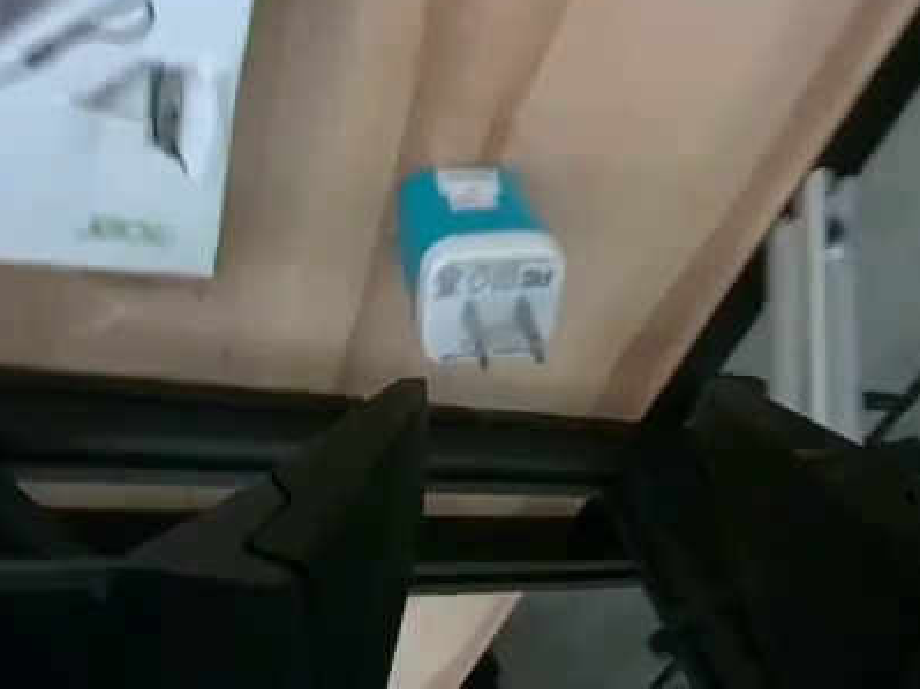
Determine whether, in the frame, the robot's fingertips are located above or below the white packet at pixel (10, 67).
below
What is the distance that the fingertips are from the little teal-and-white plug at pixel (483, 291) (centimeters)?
6.4 cm
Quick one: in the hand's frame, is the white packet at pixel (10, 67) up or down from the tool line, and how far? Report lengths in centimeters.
4.6 cm up
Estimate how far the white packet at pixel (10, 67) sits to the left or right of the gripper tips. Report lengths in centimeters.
9.9 cm left
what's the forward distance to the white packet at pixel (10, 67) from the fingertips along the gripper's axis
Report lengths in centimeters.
4.3 cm
